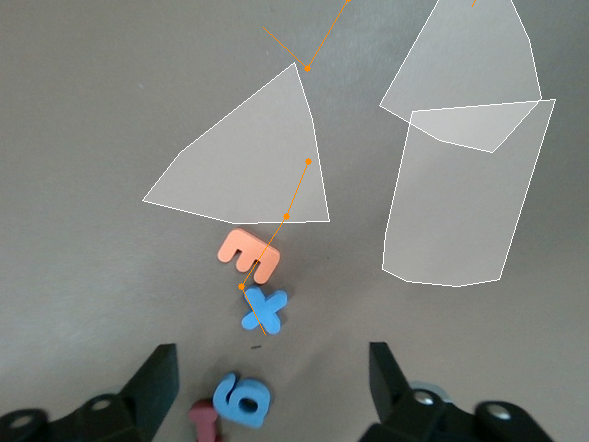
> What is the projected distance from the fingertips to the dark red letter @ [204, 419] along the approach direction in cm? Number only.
3.7
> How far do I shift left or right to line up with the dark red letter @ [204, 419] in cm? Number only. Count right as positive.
-4.3
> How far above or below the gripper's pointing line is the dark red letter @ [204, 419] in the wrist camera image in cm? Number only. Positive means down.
6.1
